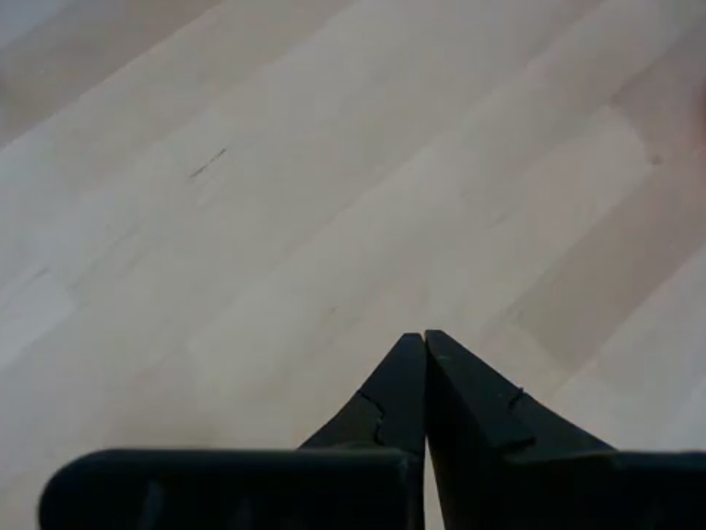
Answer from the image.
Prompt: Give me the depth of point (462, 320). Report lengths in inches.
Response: Around 9.6 in.

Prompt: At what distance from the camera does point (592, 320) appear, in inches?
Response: Around 9.7 in.

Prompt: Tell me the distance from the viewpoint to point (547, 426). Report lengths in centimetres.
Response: Around 6.1 cm.

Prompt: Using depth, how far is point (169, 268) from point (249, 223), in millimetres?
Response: Around 46 mm.

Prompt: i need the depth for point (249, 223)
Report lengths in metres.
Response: Around 0.248 m.

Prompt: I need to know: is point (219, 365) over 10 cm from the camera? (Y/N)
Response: Y.

